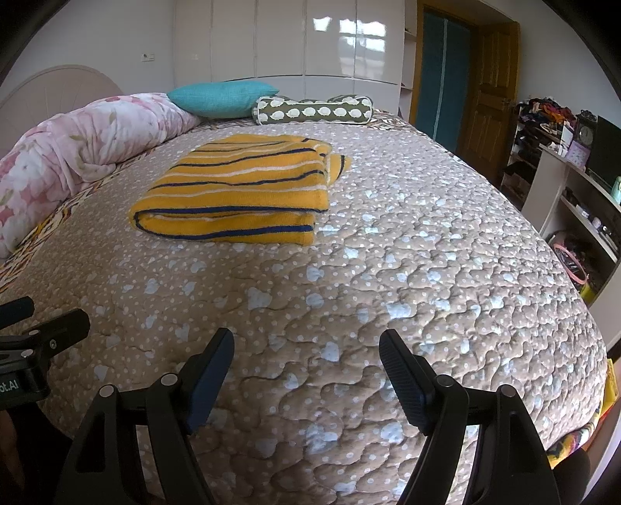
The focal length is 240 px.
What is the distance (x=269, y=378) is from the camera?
0.401 feet

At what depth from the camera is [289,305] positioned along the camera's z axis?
158 mm

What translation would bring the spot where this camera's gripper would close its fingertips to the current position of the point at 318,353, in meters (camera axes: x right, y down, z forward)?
(0.006, 0.014, 0.005)

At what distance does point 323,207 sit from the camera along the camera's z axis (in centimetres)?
19.2

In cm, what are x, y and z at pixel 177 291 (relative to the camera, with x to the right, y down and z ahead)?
(-10.0, 1.8, 16.4)

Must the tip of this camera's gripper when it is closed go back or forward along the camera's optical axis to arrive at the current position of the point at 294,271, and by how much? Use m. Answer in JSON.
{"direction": "forward", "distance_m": 0.051}

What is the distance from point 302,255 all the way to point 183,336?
11.1cm

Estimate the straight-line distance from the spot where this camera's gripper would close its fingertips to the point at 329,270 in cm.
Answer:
6.5

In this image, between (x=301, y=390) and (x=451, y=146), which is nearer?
(x=301, y=390)

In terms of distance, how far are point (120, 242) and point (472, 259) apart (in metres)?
0.38

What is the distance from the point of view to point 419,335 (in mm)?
141

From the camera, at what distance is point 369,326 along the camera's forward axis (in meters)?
0.15

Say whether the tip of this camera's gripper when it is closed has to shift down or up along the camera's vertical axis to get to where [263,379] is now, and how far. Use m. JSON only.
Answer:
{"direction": "down", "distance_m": 0.026}

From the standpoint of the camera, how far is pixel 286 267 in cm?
18.3

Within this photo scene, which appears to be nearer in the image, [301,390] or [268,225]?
[301,390]

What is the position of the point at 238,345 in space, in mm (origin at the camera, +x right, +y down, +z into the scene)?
(-42, 47, 135)

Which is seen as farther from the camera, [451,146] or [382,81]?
[451,146]

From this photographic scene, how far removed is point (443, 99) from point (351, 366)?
3.45 metres

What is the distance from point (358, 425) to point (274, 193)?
7.06 inches

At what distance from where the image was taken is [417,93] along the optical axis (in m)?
2.06

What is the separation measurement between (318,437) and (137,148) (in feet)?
2.79

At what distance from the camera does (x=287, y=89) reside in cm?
169.2

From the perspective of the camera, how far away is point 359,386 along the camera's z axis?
0.392 ft

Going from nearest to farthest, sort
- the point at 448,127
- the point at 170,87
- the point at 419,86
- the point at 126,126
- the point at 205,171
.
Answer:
the point at 205,171
the point at 126,126
the point at 170,87
the point at 419,86
the point at 448,127

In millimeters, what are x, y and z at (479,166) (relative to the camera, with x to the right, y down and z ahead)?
(1978, -1157, 2019)

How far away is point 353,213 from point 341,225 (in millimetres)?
28

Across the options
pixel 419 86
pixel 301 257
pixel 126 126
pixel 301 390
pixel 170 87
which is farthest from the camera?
pixel 419 86
